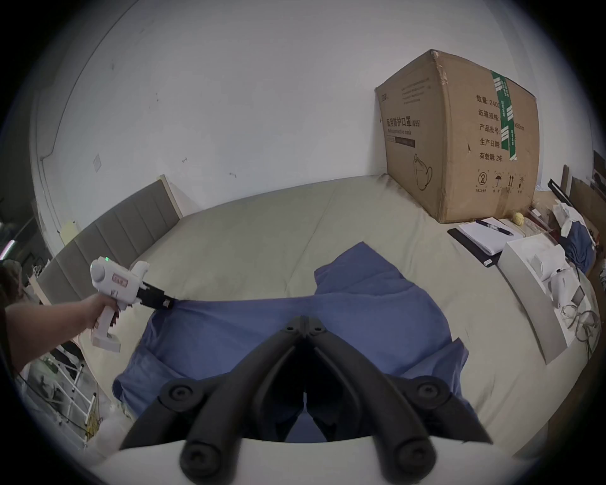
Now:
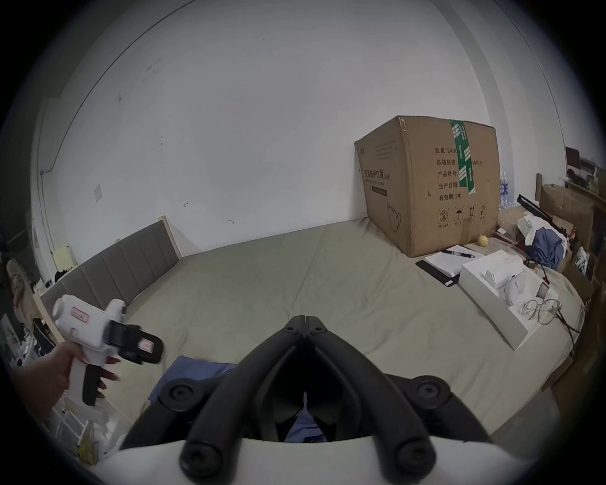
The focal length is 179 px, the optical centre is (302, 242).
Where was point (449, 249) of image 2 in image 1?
[484, 220]
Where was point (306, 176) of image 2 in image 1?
[318, 124]
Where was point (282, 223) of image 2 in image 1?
[290, 175]
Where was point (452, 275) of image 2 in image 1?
[491, 252]
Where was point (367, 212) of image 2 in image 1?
[387, 168]
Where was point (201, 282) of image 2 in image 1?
[196, 243]
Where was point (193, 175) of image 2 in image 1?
[191, 128]
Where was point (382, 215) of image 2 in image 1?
[406, 170]
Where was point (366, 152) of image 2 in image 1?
[390, 97]
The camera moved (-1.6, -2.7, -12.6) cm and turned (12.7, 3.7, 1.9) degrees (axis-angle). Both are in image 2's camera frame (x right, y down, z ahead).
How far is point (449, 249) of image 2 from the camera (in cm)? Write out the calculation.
Match in image 1: (484, 220)
Lens distortion: too large to triangulate
Depth by eye ≈ 53.5 cm
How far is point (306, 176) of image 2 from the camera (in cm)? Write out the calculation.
Match in image 1: (318, 124)
Lens distortion: too large to triangulate
Depth by eye ≈ 107.3 cm
